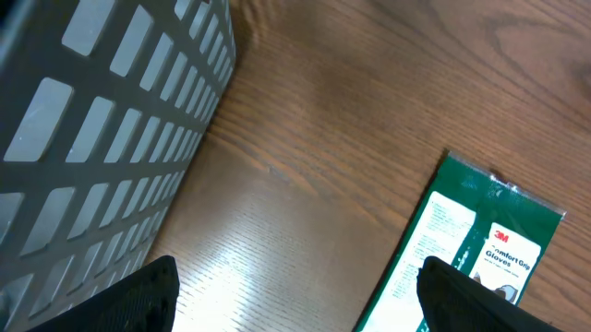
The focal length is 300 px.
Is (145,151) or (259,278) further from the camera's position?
(259,278)

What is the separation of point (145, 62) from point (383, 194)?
0.868 feet

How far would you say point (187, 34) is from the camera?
0.503 ft

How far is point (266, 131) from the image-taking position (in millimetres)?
324

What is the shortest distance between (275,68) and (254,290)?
9.46 inches

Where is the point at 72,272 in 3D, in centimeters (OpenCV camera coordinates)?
(-11.1, 5.2, 14.6)

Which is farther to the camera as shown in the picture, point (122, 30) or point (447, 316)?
point (122, 30)

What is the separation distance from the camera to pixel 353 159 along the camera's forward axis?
0.325 metres

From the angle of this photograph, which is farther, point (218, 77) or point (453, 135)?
point (453, 135)

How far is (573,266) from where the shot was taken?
32.7 cm

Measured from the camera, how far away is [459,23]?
1.085ft

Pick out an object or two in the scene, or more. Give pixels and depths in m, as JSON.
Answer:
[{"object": "basket", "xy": [102, 129], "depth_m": 0.117}]

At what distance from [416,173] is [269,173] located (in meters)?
0.159

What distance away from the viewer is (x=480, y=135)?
0.328 metres

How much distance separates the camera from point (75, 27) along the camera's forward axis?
0.276ft

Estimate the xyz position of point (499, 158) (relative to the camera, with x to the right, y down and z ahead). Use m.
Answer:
(0.221, -0.009, 0.328)

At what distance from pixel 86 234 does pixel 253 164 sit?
193mm

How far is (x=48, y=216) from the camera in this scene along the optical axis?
0.357ft
